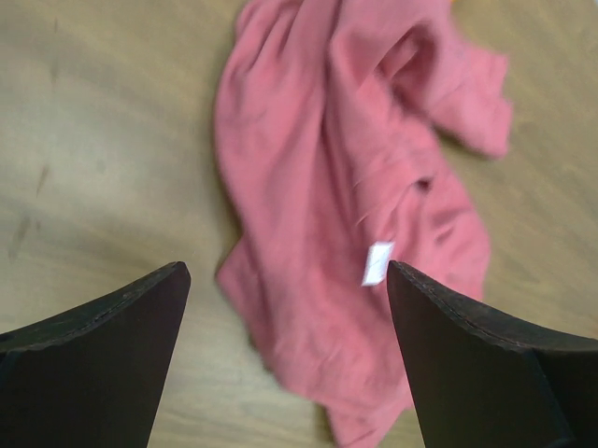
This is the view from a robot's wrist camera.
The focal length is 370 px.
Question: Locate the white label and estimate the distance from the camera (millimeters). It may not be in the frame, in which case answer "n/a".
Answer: x=377, y=262, 225 mm

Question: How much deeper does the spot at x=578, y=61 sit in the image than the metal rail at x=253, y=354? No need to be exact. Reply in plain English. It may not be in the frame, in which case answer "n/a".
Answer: n/a

